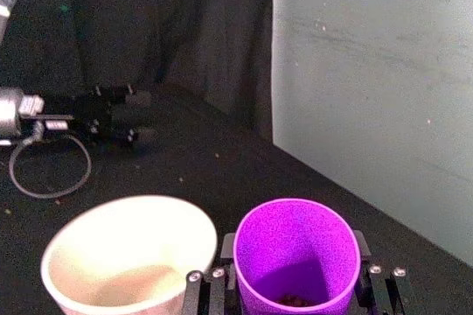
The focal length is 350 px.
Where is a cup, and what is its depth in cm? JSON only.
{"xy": [115, 267], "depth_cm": 32.8}
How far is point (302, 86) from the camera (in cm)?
98.8
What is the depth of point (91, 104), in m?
0.440
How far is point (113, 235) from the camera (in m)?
0.327
